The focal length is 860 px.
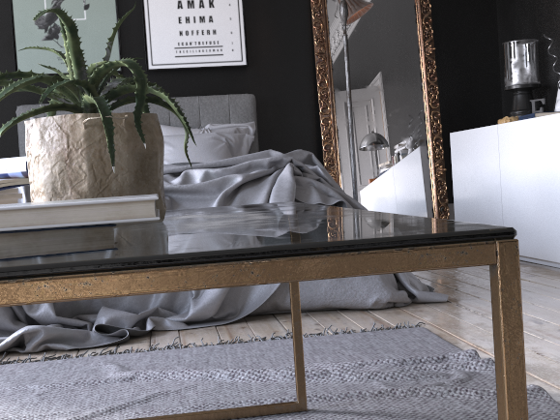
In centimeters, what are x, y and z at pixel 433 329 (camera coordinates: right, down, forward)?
(60, 47, 334)

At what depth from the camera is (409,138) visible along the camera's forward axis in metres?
6.85

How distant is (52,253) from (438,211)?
6.11 metres

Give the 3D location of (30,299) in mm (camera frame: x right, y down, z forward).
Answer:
(-226, 81, 783)

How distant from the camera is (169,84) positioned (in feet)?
22.0

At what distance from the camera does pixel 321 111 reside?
6741 millimetres

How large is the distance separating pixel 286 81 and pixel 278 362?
4214mm

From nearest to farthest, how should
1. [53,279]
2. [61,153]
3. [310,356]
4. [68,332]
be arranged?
1. [53,279]
2. [61,153]
3. [310,356]
4. [68,332]

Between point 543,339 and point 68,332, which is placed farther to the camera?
point 68,332

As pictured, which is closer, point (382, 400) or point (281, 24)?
point (382, 400)

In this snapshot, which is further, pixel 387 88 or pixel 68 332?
pixel 387 88

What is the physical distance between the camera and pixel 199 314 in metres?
3.77

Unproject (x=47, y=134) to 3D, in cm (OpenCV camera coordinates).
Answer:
(-39, -13, 145)

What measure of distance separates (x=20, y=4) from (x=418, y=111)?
125 inches

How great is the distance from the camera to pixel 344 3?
618 centimetres

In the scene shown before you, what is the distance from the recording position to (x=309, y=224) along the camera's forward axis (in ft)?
3.77

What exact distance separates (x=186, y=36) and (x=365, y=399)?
4793 mm

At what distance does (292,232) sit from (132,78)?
803mm

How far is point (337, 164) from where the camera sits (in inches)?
265

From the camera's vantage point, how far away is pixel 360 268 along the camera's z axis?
83cm

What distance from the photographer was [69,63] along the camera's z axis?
1.50 metres

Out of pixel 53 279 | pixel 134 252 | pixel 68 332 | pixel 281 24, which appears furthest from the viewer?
pixel 281 24

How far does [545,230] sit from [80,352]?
286cm
